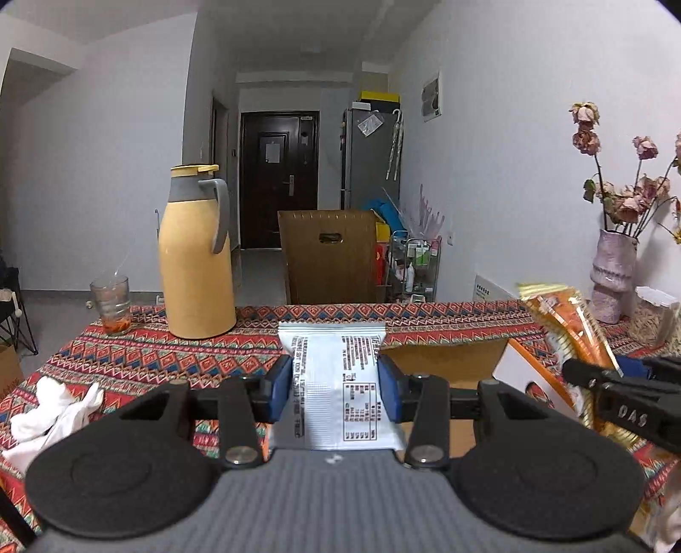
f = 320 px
Is the gap between the camera and the surface at [208, 259] smaller than 0.29m?
Answer: No.
So how far away from us is the surface at [329, 88] in this picture? Give it in metres. A rough figure will do.
Answer: Around 4.1m.
Depth estimate for the surface at [253, 166], please. Give it in metres. A rough figure will do.
Answer: Around 4.5m.
Distance of the surface at [92, 207] from the lens? Give it in metres. A rough figure will do.
Answer: Around 2.3m.
Tell which is farther away: the surface at [432, 149] or the surface at [236, 366].
Answer: The surface at [432, 149].
I want to know how far the surface at [186, 248] is from the camera. Give it in metres. A rough figure will do.
Answer: Around 0.5m.
Based on this photo, what's the distance between the surface at [329, 88] and the surface at [186, 248]? Give it in metres. A rough figure will do.
Answer: Around 4.6m.
how far apart the surface at [253, 166] and the surface at [432, 149]
Give it in metres. A rough figure will do.
Answer: Around 3.1m.
